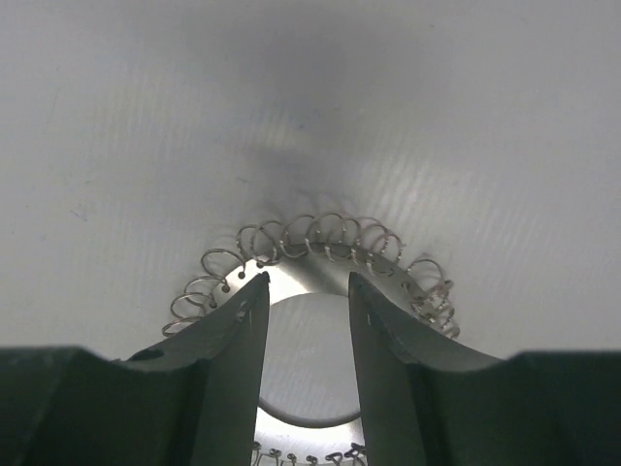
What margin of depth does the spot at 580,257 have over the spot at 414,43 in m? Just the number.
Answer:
0.026
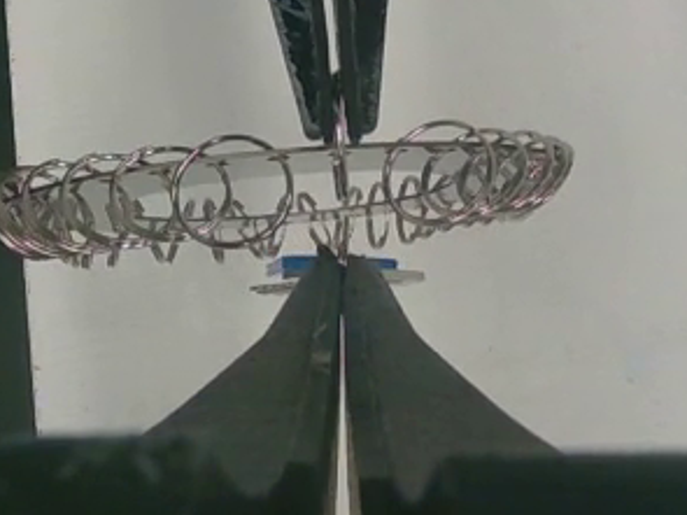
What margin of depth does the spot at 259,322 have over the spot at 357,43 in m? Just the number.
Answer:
0.308
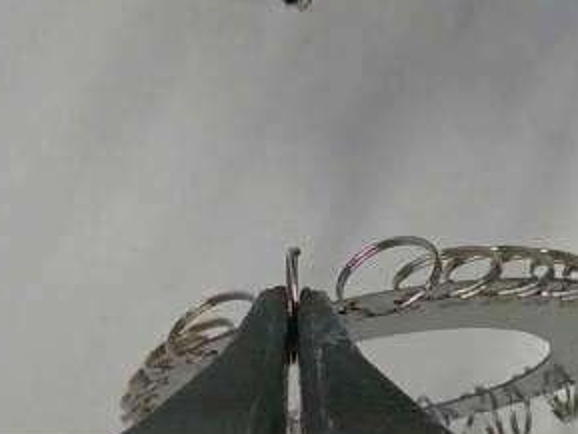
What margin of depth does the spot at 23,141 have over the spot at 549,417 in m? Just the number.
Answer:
0.136
